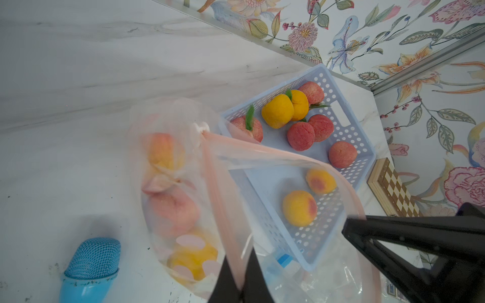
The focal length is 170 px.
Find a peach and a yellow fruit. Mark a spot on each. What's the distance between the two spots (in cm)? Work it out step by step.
Peach: at (320, 181), depth ≈ 35.7 cm
Yellow fruit: at (276, 111), depth ≈ 33.0 cm
Difference across the image ≈ 16.4 cm
Depth difference = 35.7 - 33.0 = 2.7 cm
Straight-line distance = √(difference across the image² + depth difference²) = √(16.4² + 2.7²) = 16.6 cm
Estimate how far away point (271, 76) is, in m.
0.434
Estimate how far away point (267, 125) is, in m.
0.373
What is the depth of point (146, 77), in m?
0.290
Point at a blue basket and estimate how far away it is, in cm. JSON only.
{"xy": [304, 242], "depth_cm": 28.8}
